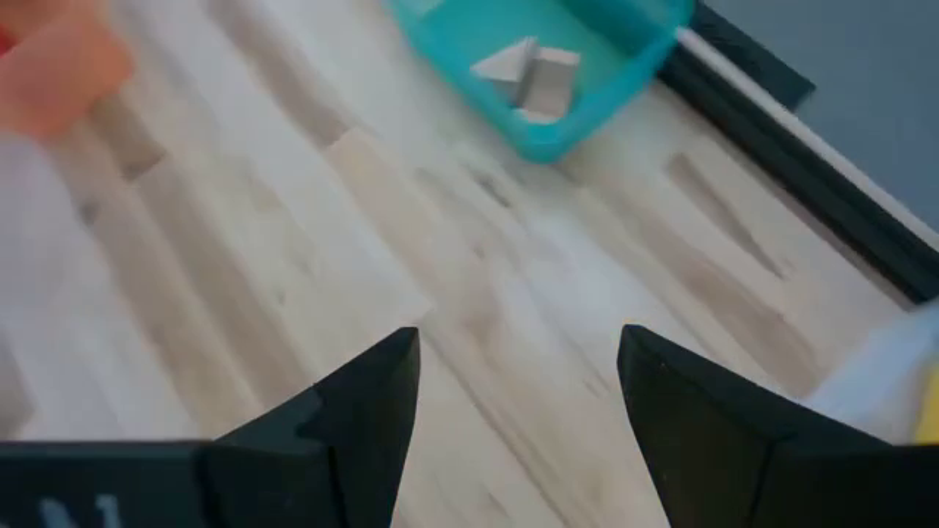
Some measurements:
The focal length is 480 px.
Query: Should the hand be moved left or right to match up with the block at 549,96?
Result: Relative to my fingers, the block at 549,96 is on my right.
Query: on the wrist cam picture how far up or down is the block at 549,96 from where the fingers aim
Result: The vertical component of the block at 549,96's offset from the gripper axis, in the wrist image, is 5.2 cm up.
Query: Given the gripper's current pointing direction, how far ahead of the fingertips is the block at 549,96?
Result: The approach depth from the fingertips to the block at 549,96 is about 25.5 cm.
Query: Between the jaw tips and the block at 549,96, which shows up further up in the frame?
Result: The block at 549,96 is further up in the frame.
